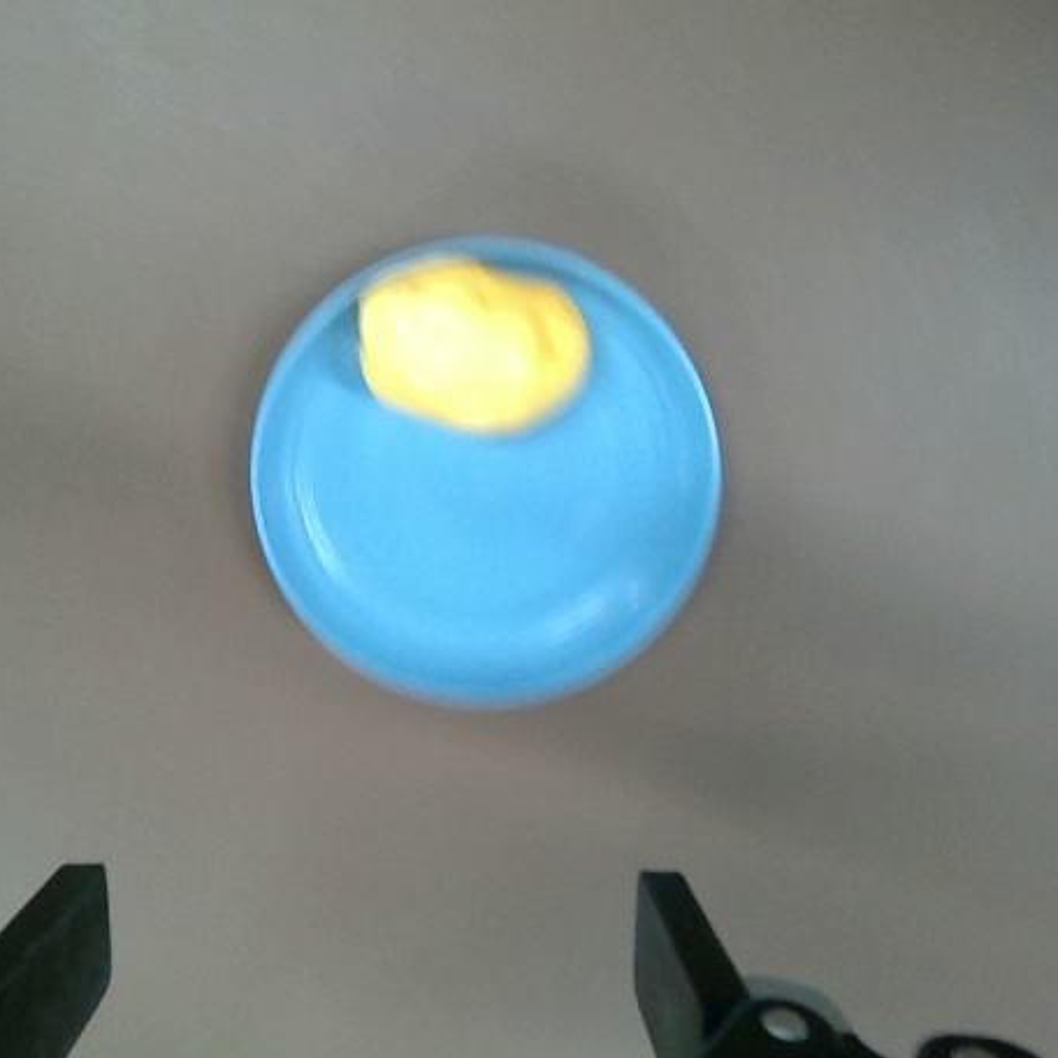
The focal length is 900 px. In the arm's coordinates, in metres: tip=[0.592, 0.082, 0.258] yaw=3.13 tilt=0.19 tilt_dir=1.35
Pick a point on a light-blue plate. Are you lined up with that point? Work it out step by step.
Light-blue plate: at (472, 569)
Spot straight below the gripper: (431, 528)
Error right in the picture ≈ 0.018 m
Error up in the picture ≈ -0.020 m
Picture right, in the arm's axes = (cos(yaw), sin(yaw)) = (cos(3.13), sin(3.13)) = (-1.000, 0.012)
Picture up, in the arm's axes = (-sin(yaw), cos(yaw)) = (-0.012, -1.000)
Move = error right × picture right + error up × picture up = 0.018 × (-1.000, 0.012) + (-0.020) × (-0.012, -1.000) = (-0.018, 0.020) m
Target = tip + move = (0.592, 0.082) + (-0.018, 0.020) = (0.574, 0.102) m
Distance to move = √((-0.018)² + 0.020²) = 0.027 m
Lined up (within 0.02 m)? 0.027 ≥ 0.02, so no
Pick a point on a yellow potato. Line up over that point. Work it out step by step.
Yellow potato: at (476, 349)
Spot straight below the gripper: (431, 528)
Error right in the picture ≈ 0.019 m
Error up in the picture ≈ 0.081 m
Picture right, in the arm's axes = (cos(yaw), sin(yaw)) = (cos(3.13), sin(3.13)) = (-1.000, 0.012)
Picture up, in the arm's axes = (-sin(yaw), cos(yaw)) = (-0.012, -1.000)
Move = error right × picture right + error up × picture up = 0.019 × (-1.000, 0.012) + 0.081 × (-0.012, -1.000) = (-0.020, -0.081) m
Target = tip + move = (0.592, 0.082) + (-0.020, -0.081) = (0.572, 0.001) m
Distance to move = √((-0.020)² + (-0.081)²) = 0.083 m
Already lined up (within 0.02 m)? 0.083 ≥ 0.02, so no
